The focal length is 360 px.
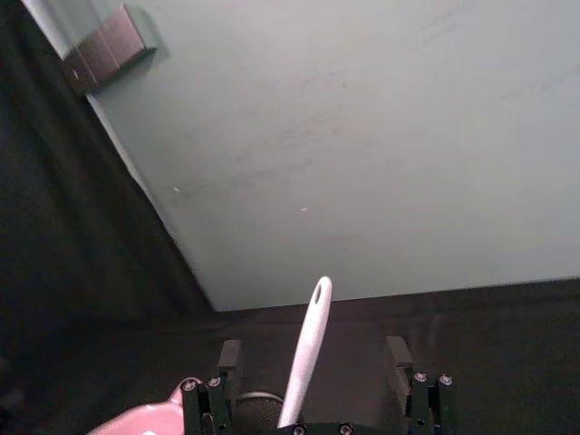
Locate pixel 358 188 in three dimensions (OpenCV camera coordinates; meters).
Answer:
(0.141, -0.060, 0.733)

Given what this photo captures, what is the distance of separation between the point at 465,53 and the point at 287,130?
0.341 meters

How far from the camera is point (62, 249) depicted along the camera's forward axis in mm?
868

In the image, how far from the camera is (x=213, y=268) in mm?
1009

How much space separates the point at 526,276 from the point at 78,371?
0.838m

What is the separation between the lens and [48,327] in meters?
0.847

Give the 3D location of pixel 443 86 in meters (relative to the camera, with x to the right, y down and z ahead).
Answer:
(0.258, -0.220, 0.593)

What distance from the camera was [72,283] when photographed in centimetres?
88.3

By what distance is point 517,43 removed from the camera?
0.533 meters

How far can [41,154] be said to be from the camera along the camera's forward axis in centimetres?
84.1

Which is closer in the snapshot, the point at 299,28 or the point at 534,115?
the point at 534,115

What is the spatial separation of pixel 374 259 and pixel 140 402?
0.528 meters

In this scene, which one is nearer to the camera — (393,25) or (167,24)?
(393,25)

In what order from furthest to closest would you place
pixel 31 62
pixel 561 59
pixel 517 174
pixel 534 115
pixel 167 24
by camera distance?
pixel 31 62, pixel 167 24, pixel 517 174, pixel 534 115, pixel 561 59

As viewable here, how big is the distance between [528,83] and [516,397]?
1.586ft

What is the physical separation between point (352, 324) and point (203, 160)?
57.9 cm

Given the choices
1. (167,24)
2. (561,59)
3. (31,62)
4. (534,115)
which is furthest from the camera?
(31,62)

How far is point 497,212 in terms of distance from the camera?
650 mm

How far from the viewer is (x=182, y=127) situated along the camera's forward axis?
833 mm

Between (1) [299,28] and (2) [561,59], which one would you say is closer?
(2) [561,59]

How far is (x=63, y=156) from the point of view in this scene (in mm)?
867

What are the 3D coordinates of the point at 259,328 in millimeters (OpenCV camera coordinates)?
(-41, 152, 490)

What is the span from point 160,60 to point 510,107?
690mm
